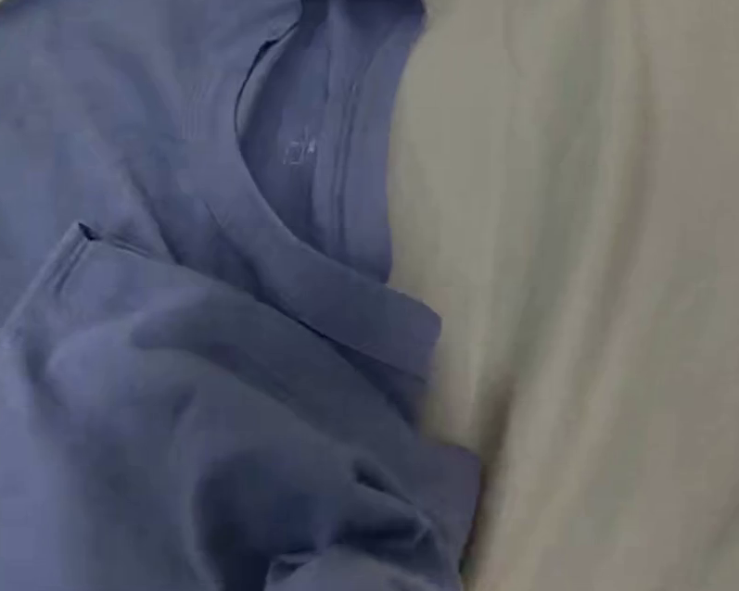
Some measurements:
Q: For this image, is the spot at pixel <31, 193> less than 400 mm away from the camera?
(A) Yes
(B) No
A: A
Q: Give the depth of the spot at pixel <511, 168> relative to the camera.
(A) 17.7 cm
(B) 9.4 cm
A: A
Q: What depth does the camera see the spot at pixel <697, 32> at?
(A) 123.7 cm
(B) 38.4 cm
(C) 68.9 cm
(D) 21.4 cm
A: D
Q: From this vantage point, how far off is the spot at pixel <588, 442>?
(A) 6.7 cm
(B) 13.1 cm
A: B
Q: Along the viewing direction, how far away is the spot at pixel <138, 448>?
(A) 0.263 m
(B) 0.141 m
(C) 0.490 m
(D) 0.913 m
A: B
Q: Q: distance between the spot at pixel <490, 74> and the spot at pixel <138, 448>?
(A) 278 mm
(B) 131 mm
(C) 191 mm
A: C
